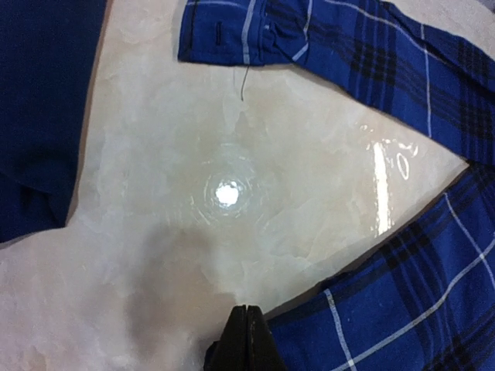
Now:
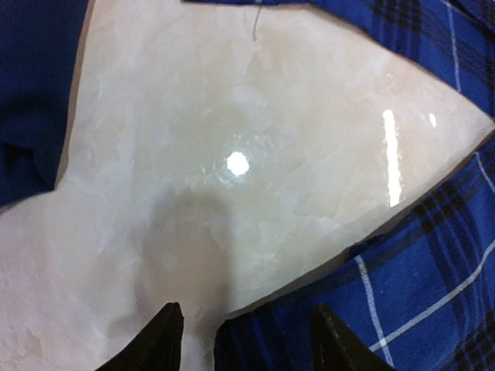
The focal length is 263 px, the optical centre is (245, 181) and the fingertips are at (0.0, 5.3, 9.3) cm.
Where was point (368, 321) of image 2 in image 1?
[337, 344]
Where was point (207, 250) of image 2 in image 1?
[198, 284]
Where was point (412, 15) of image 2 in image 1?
[388, 67]
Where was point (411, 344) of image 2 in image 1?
[377, 365]
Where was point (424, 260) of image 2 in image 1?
[388, 292]
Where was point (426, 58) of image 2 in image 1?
[398, 109]
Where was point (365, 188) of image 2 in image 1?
[336, 231]
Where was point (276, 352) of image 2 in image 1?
out of view
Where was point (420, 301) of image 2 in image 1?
[385, 327]
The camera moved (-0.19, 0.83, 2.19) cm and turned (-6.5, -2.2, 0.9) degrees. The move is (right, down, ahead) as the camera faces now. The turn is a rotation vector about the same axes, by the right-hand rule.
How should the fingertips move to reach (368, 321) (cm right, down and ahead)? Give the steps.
Match in image 1: (337, 344)
Lens distortion: too large to triangulate
Depth by eye ≈ 10.0 cm
Right of the camera ≈ 5.6 cm
Down from the camera ≈ 6.4 cm
Offset = (right, down, depth) − fingertips = (5.6, 6.4, 10.0) − (0.0, 5.3, 9.3) = (5.6, 1.1, 0.7) cm
Is that point where the fingertips would close? no
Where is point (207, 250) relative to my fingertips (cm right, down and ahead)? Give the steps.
Match in image 1: (198, 284)
Lens distortion: small
Corrected for the turn = (198, 284) rotated by (6.5, 2.2, -0.9) degrees = (211, 251)
Disparity in x = 211 − 207 = 4 px, too small to triangulate
Depth by eye ≈ 11.6 cm
Right of the camera = (x − centre x) × depth ÷ focal length = (207 − 245) × 11.6 ÷ 263 = -1.7 cm
Down from the camera = (y − centre y) × depth ÷ focal length = (250 − 181) × 11.6 ÷ 263 = 3.0 cm
Offset = (right, down, depth) − fingertips = (-1.7, 3.0, 11.6) − (0.0, 5.3, 9.3) = (-1.7, -2.3, 2.3) cm
Is that point where the fingertips would close? no
